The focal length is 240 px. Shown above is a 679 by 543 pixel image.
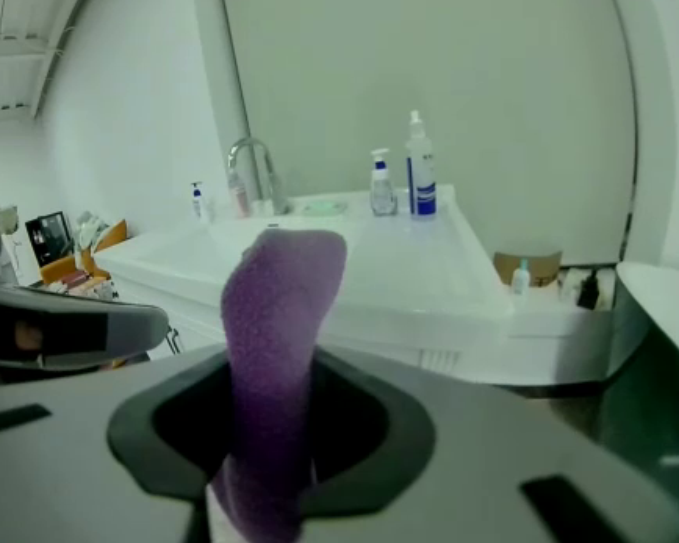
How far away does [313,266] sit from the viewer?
3.80 inches

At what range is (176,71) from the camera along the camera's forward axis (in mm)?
597

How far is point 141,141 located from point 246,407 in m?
1.40

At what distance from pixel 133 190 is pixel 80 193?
1295mm

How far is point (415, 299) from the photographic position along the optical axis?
10.23 inches

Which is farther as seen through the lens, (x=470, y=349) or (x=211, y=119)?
(x=211, y=119)

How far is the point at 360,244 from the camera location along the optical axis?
0.45m

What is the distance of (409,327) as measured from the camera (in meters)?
0.25

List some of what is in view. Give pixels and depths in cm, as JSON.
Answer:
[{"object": "cloth", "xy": [280, 337], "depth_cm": 8.4}]

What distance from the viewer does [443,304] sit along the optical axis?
0.24 meters

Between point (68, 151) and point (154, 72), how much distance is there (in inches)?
74.62

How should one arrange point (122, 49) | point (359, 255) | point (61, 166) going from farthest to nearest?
1. point (61, 166)
2. point (122, 49)
3. point (359, 255)

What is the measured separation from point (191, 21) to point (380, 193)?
39.56 inches

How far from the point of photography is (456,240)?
0.40 meters

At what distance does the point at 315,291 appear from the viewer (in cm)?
9.6

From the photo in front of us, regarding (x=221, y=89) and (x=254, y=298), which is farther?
(x=221, y=89)

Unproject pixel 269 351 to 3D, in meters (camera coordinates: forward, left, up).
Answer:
(0.082, 0.024, -0.029)

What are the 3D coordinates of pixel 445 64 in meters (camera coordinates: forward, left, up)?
(0.581, -0.382, 0.624)
